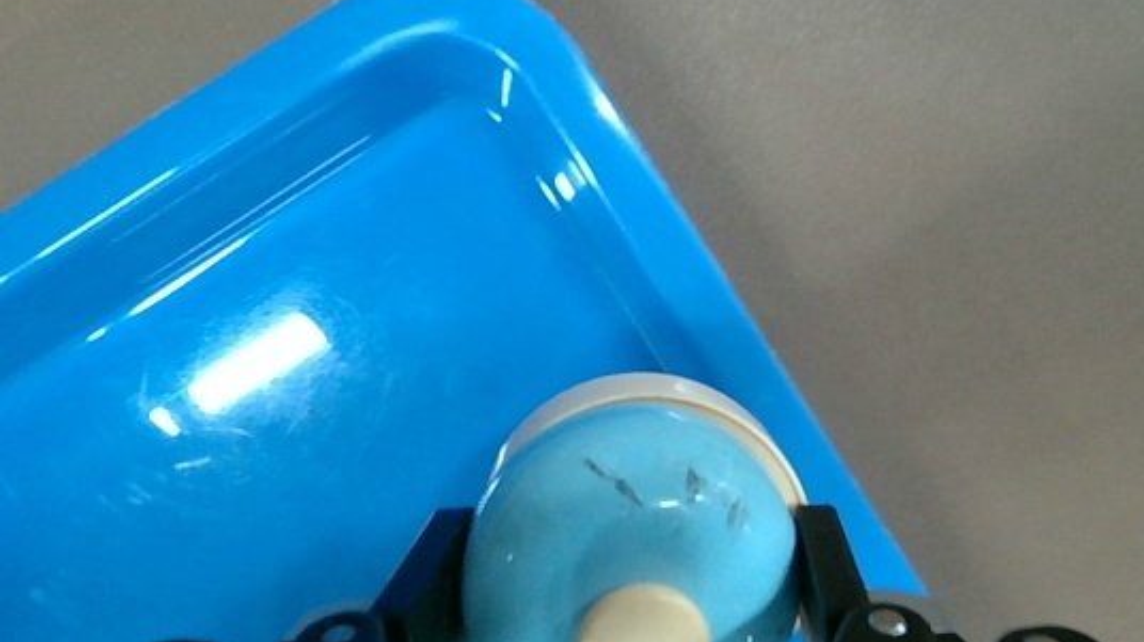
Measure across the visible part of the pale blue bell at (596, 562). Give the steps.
True span ≈ 5.4 cm
Endpoints: (466, 562), (795, 562)
Apparent span = 795 − 466 = 329 px
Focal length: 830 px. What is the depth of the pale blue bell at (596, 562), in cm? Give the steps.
Depth = focal length × true span ÷ apparent span = 830 × 5.4 ÷ 329 = 13.6 cm
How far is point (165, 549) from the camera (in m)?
0.21
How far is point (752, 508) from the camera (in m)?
0.13
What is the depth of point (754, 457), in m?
0.14
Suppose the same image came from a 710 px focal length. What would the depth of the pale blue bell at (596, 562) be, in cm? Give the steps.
Depth = focal length × true span ÷ apparent span = 710 × 5.4 ÷ 329 = 11.7 cm
